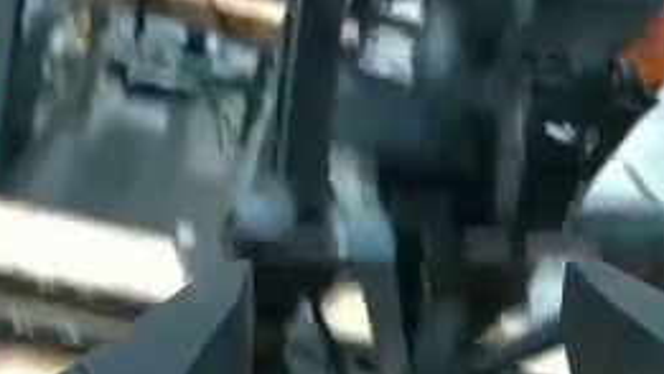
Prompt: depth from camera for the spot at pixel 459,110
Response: 31.9 centimeters

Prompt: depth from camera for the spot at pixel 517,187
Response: 32.8 centimeters

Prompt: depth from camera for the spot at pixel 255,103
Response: 290.9 centimeters

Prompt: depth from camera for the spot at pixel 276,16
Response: 158.6 centimeters

